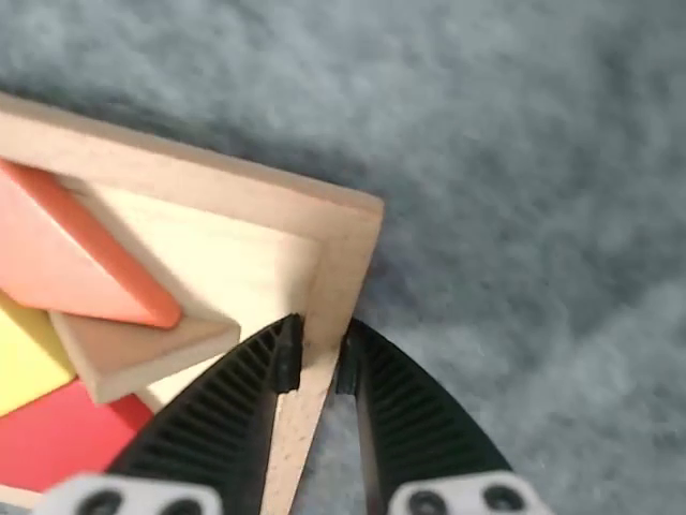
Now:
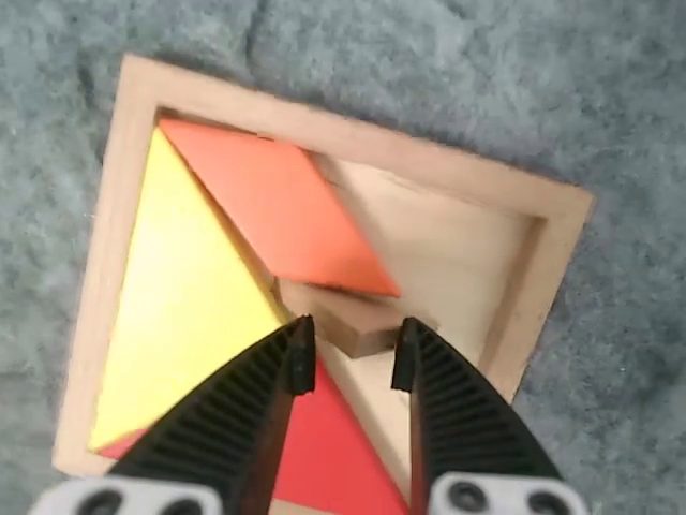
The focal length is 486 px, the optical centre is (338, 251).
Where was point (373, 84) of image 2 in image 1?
[123, 47]
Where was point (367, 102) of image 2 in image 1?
[121, 72]
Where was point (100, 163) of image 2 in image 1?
out of view
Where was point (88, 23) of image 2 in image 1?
out of view
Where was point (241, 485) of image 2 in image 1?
on the gripper
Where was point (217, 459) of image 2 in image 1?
on the gripper
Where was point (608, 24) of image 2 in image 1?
out of view
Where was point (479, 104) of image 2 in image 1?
[266, 64]
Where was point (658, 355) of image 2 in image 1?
[522, 338]
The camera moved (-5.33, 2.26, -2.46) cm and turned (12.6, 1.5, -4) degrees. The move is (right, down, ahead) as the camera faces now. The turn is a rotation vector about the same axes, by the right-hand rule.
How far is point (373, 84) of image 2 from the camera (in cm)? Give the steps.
Same point in image 1: (123, 47)
Lens distortion: small
Without the rotation = (123, 47) rotated by (-12.6, -1.5, 4) degrees = (133, 148)
Shift in x = 133 - 373 = -240 px
Pixels from centre = 133 - 338 = -205 px
Depth = (focal length · move right - pixels from centre · move ahead) / shift = (486 · (-5.33) - (-205) · (-2.46)) / (-240) = (-2590.38 - 504.3) / (-240) = -3094.68 / (-240) = 12.9 cm
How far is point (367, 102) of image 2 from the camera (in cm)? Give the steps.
Same point in image 1: (121, 72)
Lens distortion: small
Without the rotation = (121, 72) rotated by (-12.6, -1.5, 4) degrees = (127, 170)
Shift in x = 127 - 367 = -240 px
Pixels from centre = 127 - 338 = -211 px
Depth = (focal length · move right - pixels from centre · move ahead) / shift = (486 · (-5.33) - (-211) · (-2.46)) / (-240) = (-2590.38 - 519.06) / (-240) = -3109.44 / (-240) = 13.0 cm
